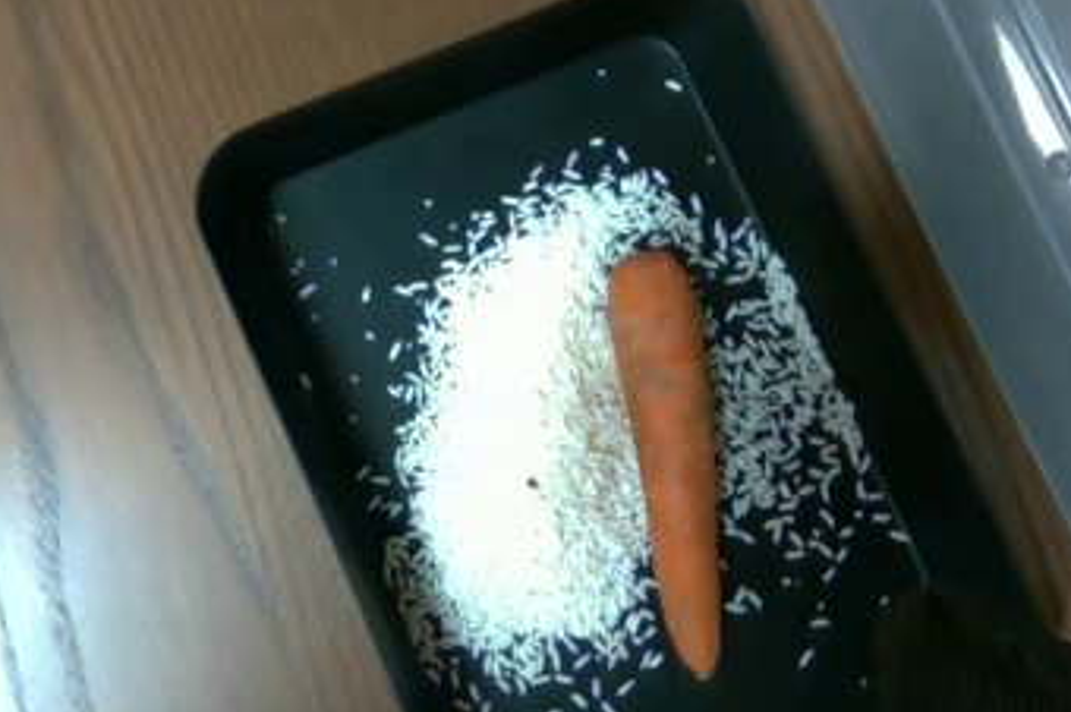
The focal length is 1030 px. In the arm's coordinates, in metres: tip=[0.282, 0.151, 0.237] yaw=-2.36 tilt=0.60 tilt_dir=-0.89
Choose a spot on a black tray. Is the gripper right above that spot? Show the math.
Black tray: at (398, 155)
Where the gripper would land: (336, 490)
Offset right in the picture ≈ 0.019 m
Offset up in the picture ≈ 0.113 m
Picture right, in the arm's axes = (cos(yaw), sin(yaw)) = (cos(-2.36), sin(-2.36)) = (-0.710, -0.704)
Picture up, in the arm's axes = (-sin(yaw), cos(yaw)) = (0.704, -0.710)
Move = offset right * picture right + offset up * picture up = 0.019 * (-0.710, -0.704) + 0.113 * (0.704, -0.710) = (0.066, -0.094) m
Target = tip + move = (0.282, 0.151) + (0.066, -0.094) = (0.348, 0.057) m
Length of the move = sqrt(0.066^2 + (-0.094)^2) = 0.115 m
Lined up (within 0.02 m)? 0.115 >= 0.02, so no
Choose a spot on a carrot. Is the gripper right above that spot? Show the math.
Carrot: at (656, 316)
Where the gripper would land: (336, 490)
Offset right in the picture ≈ 0.100 m
Offset up in the picture ≈ 0.057 m
Picture right, in the arm's axes = (cos(yaw), sin(yaw)) = (cos(-2.36), sin(-2.36)) = (-0.710, -0.704)
Picture up, in the arm's axes = (-sin(yaw), cos(yaw)) = (0.704, -0.710)
Move = offset right * picture right + offset up * picture up = 0.100 * (-0.710, -0.704) + 0.057 * (0.704, -0.710) = (-0.031, -0.111) m
Target = tip + move = (0.282, 0.151) + (-0.031, -0.111) = (0.251, 0.040) m
Length of the move = sqrt((-0.031)^2 + (-0.111)^2) = 0.115 m
Lined up (within 0.02 m)? 0.115 >= 0.02, so no
